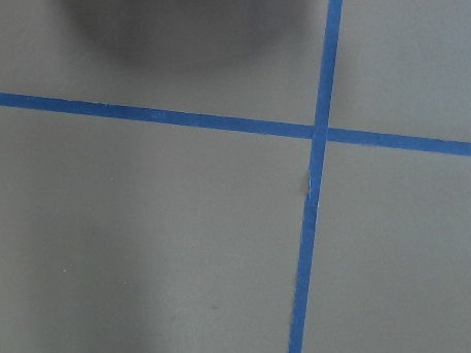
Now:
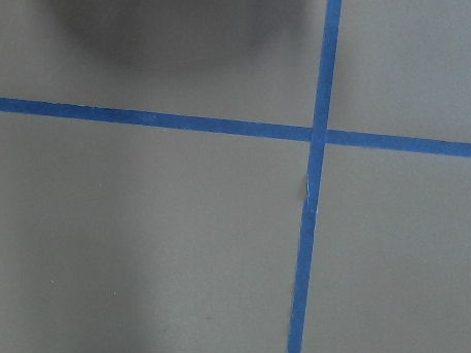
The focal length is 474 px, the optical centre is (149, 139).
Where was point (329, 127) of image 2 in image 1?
[330, 125]
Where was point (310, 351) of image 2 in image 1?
[311, 341]
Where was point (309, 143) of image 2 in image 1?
[310, 141]
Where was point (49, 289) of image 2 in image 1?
[62, 278]
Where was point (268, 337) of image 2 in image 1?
[271, 326]
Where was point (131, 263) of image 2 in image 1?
[140, 254]
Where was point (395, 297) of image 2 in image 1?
[393, 290]
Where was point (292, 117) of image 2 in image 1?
[295, 116]
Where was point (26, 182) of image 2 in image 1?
[41, 175]
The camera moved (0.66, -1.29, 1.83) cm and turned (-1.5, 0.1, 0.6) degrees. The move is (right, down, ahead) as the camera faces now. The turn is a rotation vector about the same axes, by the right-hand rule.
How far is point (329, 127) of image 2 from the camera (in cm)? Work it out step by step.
Same point in image 1: (330, 125)
Lens distortion: small
Without the rotation = (330, 125) rotated by (1.5, -0.1, -0.6) degrees = (329, 111)
Shift in y = 111 − 127 = -16 px
Pixels from centre = 111 − 139 = -28 px
Depth = (focal length × move down − pixels from centre × move ahead) ÷ shift = (474 × (-1.29) − (-28) × 1.83) ÷ (-16) = (-611.46 − (-51.24)) ÷ (-16) = -560.22 ÷ (-16) = 35.0 cm
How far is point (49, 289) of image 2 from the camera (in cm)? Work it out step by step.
Same point in image 1: (62, 278)
Lens distortion: small
Without the rotation = (62, 278) rotated by (1.5, -0.1, -0.6) degrees = (63, 266)
Shift in y = 266 − 289 = -23 px
Pixels from centre = 266 − 139 = 127 px
Depth = (focal length × move down − pixels from centre × move ahead) ÷ shift = (474 × (-1.29) − 127 × 1.83) ÷ (-23) = (-611.46 − 232.41) ÷ (-23) = -843.87 ÷ (-23) = 36.7 cm
